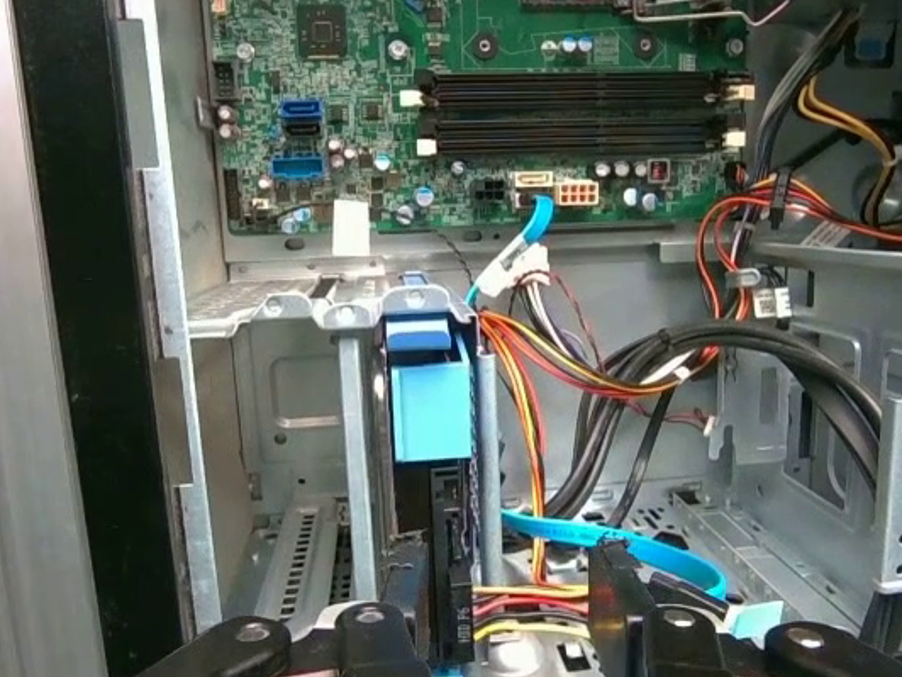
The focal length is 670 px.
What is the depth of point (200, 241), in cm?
27.4
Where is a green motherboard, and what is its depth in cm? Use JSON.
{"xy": [334, 2], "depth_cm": 29.9}
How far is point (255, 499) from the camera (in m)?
0.34
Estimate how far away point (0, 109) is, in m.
0.31
